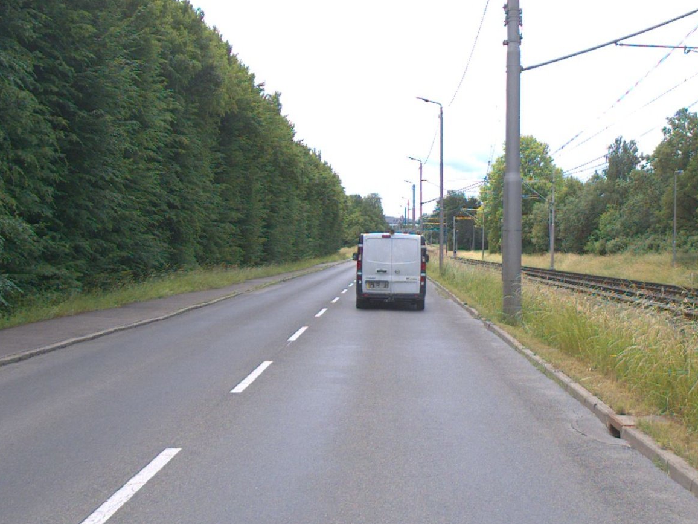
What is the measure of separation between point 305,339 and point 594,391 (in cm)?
768

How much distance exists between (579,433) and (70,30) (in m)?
20.3

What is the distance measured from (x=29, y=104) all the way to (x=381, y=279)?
9.12 m

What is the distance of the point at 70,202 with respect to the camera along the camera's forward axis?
87.1 feet

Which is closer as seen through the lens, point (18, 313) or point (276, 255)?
point (18, 313)

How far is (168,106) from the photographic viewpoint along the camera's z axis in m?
36.8

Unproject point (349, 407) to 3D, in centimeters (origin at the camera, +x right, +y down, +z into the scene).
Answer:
(1, 139, 984)

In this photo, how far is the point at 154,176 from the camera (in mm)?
34759

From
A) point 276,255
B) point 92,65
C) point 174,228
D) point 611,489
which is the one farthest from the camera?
point 276,255

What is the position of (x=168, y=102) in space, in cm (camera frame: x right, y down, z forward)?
(-668, -564, 3671)

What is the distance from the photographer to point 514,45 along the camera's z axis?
21.5m

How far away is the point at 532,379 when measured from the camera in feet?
39.5

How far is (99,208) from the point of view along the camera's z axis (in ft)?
96.7

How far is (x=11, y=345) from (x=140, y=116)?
17476mm

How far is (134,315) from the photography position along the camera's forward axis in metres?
24.5

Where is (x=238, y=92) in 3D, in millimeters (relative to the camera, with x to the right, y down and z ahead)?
(-5250, -7724, 46990)

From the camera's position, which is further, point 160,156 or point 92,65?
point 160,156

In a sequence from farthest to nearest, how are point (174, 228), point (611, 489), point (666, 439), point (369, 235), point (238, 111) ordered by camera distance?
point (238, 111)
point (174, 228)
point (369, 235)
point (666, 439)
point (611, 489)

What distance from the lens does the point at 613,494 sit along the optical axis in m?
6.29

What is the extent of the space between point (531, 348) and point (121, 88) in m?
16.1

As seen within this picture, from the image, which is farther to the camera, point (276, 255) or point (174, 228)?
point (276, 255)

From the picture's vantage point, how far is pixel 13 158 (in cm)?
2231

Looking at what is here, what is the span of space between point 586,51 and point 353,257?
980 centimetres
